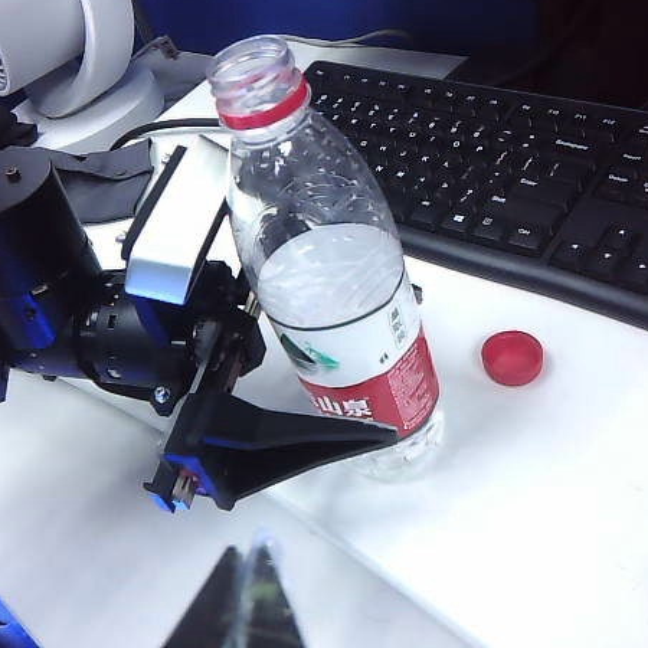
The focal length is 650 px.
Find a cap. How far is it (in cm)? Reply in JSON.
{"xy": [513, 359], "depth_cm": 36.4}
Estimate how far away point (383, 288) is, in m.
0.251
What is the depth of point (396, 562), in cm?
31.9
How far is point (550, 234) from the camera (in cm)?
40.2
